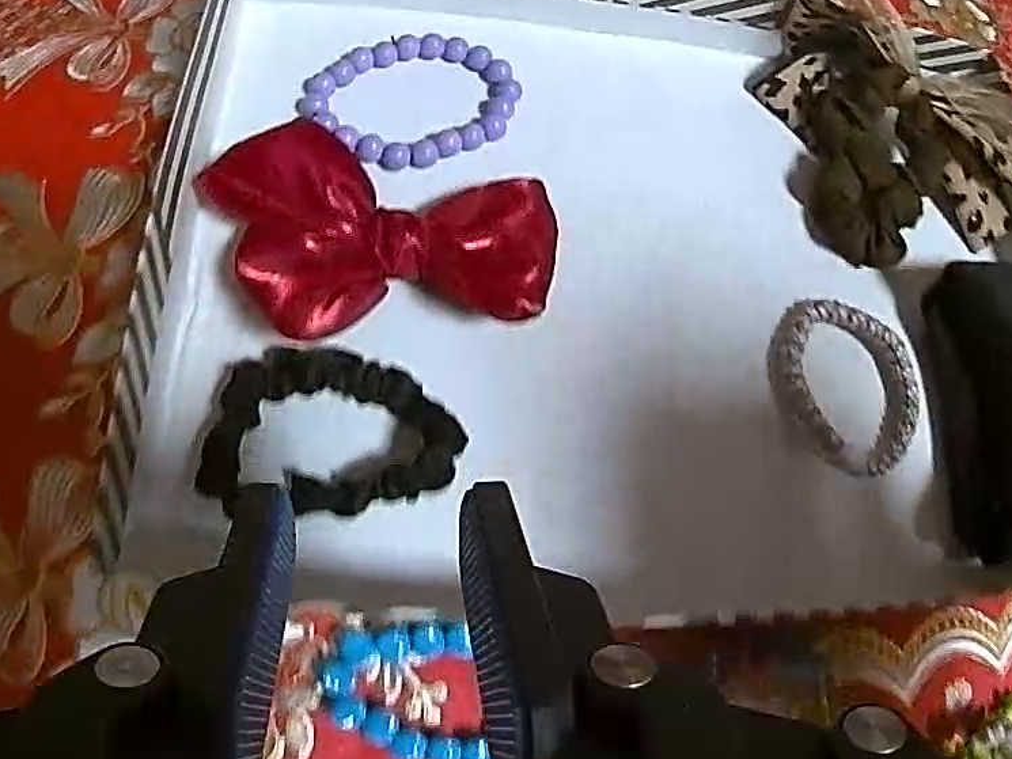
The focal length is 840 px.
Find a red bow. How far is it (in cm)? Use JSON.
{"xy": [322, 249], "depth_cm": 24.2}
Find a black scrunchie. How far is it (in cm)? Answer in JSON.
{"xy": [284, 371], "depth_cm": 23.7}
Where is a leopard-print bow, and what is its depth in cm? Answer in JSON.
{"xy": [895, 132], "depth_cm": 28.0}
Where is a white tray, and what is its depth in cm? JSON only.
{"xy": [654, 470], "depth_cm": 23.7}
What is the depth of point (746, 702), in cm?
20.7
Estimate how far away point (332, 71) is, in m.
0.29
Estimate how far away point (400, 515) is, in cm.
22.8
